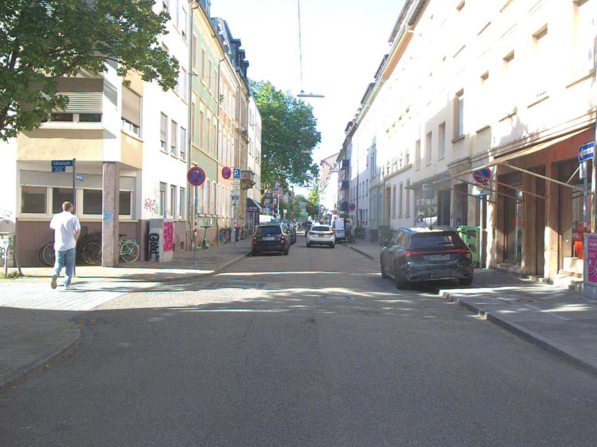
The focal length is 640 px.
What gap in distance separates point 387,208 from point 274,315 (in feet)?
122

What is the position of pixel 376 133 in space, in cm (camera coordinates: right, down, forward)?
(638, -705, 5207)

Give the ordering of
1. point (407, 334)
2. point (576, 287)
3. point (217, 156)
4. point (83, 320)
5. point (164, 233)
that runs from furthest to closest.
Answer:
point (217, 156), point (164, 233), point (576, 287), point (83, 320), point (407, 334)

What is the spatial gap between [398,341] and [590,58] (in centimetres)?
905

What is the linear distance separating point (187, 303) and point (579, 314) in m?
6.77

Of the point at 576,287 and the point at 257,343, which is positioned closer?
the point at 257,343

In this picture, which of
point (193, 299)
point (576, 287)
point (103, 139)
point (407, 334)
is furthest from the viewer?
point (103, 139)

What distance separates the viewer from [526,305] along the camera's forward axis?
37.1ft

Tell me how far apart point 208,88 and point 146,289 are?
78.2 ft

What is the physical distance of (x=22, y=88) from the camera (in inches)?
592

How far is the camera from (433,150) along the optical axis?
96.2ft

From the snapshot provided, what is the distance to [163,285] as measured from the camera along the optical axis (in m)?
14.9

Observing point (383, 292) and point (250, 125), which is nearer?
point (383, 292)

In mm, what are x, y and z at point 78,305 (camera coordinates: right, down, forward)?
(-3901, 1396, 11442)

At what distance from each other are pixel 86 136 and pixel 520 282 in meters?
13.1

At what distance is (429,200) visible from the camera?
30808 millimetres

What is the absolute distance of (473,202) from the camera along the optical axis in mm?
22602

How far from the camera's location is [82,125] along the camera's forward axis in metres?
19.6

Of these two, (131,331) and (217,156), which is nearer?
(131,331)

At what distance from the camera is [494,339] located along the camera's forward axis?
853 cm

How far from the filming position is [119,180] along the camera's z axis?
1970cm

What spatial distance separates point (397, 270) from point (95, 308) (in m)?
7.55

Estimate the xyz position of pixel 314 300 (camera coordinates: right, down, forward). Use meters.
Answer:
(0.31, 1.40, 12.14)
